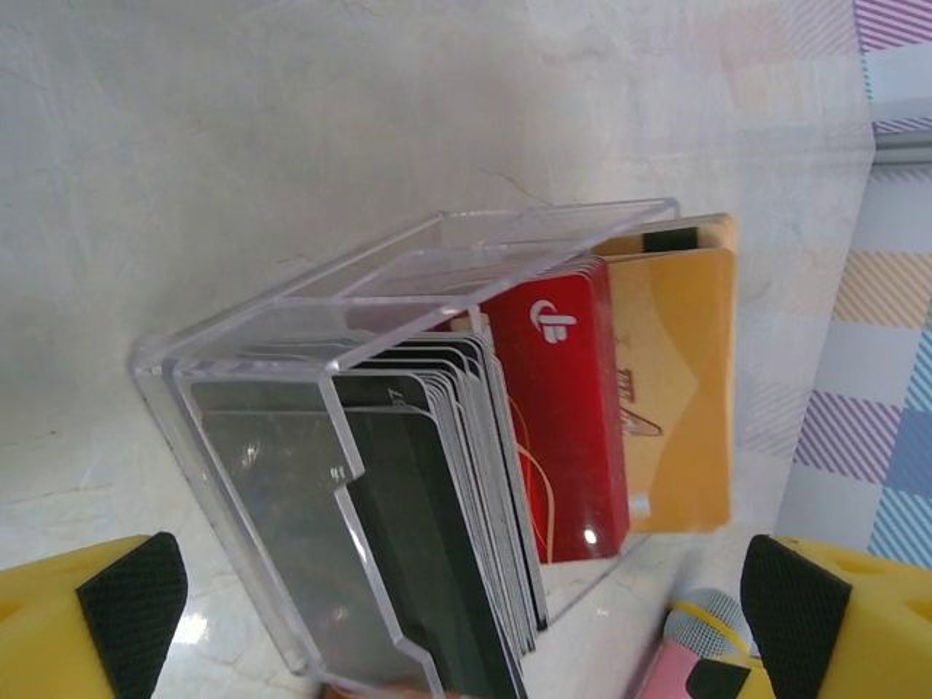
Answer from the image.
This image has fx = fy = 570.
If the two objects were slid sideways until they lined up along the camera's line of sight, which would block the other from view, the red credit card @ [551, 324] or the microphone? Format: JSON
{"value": "the red credit card"}

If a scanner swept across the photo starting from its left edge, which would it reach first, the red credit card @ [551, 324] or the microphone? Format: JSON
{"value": "the red credit card"}

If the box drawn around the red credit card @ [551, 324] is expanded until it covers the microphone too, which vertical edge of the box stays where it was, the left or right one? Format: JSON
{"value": "left"}

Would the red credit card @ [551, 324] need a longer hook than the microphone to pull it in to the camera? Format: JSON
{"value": "no"}

